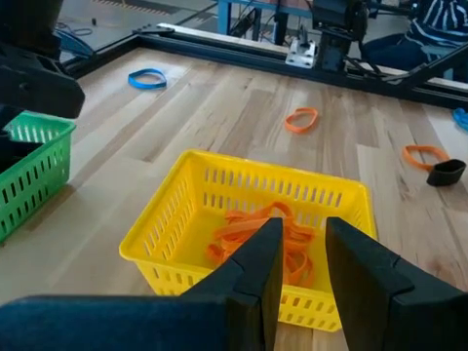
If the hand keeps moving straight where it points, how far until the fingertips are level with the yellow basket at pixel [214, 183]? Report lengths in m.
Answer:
0.152 m
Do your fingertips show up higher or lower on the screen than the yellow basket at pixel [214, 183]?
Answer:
Lower
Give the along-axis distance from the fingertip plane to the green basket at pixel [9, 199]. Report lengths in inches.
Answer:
4.0 in
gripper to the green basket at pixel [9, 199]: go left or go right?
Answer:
Left
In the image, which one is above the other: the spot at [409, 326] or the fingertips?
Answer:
The fingertips
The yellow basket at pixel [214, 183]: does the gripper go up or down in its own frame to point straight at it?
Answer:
Down
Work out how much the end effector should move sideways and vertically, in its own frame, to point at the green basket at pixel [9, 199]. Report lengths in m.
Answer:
0.198 m to the left, 0.033 m down
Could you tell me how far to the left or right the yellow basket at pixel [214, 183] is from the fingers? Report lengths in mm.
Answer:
65 mm to the left
